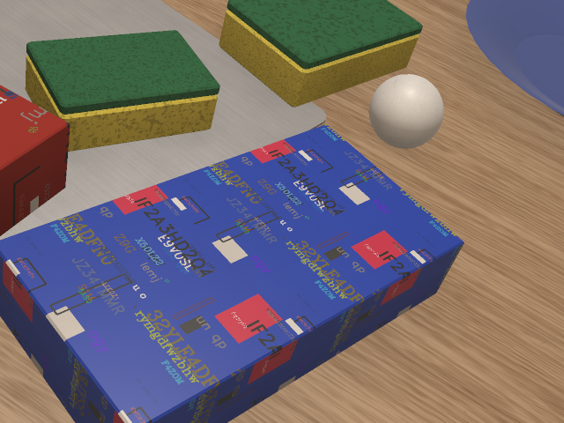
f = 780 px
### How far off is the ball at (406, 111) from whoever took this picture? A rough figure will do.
Close to 433 millimetres.

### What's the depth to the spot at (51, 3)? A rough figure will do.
About 484 millimetres.

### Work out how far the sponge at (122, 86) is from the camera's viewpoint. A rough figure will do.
387 millimetres.

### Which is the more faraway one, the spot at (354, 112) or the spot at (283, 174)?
The spot at (354, 112) is the farther one.

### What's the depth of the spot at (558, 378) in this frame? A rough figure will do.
Close to 359 millimetres.

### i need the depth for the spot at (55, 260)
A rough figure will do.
289 millimetres.

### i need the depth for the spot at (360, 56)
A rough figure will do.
Close to 477 millimetres.

